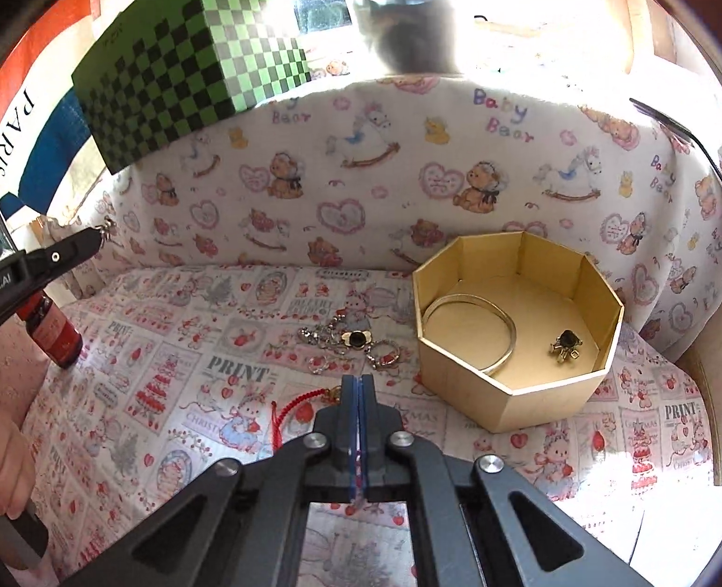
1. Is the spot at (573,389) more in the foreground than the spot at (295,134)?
yes
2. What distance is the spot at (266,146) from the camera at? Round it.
approximately 7 inches
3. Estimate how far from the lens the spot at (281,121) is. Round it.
approximately 6 inches
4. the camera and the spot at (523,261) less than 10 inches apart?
yes
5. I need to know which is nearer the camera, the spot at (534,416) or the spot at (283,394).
the spot at (534,416)
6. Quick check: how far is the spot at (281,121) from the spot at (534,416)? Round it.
approximately 9 inches
